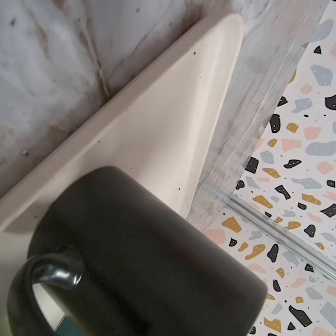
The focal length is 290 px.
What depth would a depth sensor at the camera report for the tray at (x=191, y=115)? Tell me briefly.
Roughly 0.231 m.
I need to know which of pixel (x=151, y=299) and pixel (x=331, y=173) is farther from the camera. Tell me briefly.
I think pixel (x=331, y=173).
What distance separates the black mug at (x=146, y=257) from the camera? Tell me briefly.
About 0.120 m.
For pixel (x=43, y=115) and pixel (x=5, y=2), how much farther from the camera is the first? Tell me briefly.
About 0.030 m.
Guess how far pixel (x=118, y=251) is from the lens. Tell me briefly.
It's roughly 0.121 m from the lens.
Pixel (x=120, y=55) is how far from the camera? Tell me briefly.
0.127 m from the camera.
